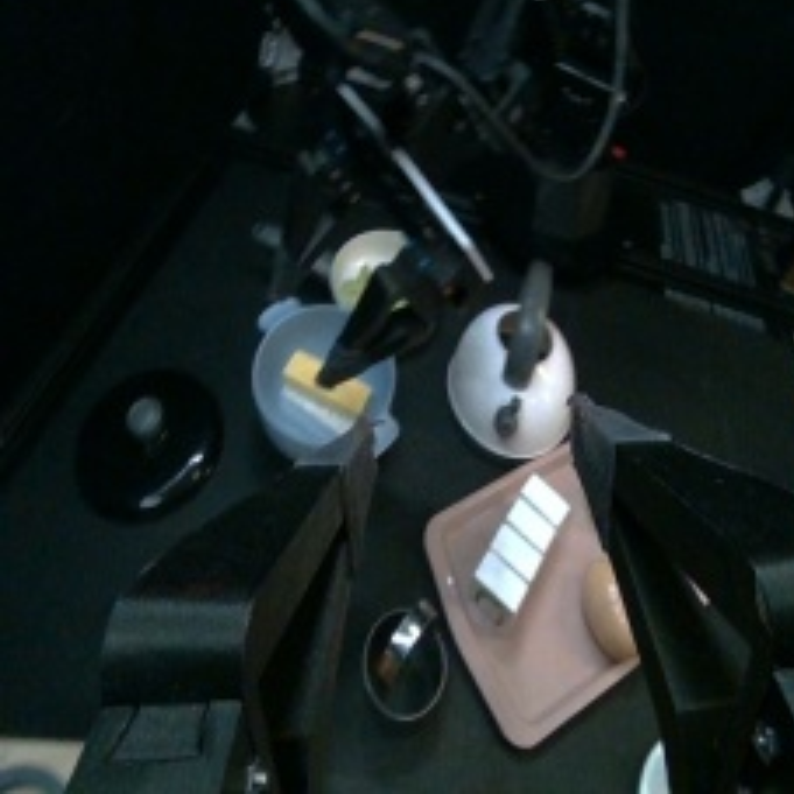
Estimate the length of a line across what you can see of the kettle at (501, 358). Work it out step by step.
Real span ~ 11.0 cm
Edge pixels: (452, 358), (571, 358)
Span in pixels = 571 - 452 = 119 px
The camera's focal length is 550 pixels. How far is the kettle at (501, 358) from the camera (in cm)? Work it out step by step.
Distance = focal length * real span / span in pixels = 550 * 11.0 / 119 = 50.8 cm
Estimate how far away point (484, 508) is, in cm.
47.5
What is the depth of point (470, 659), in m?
0.399
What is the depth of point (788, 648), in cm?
7.0
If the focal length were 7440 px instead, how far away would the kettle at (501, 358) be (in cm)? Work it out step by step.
Distance = focal length * real span / span in pixels = 7440 * 11.0 / 119 = 687.7 cm
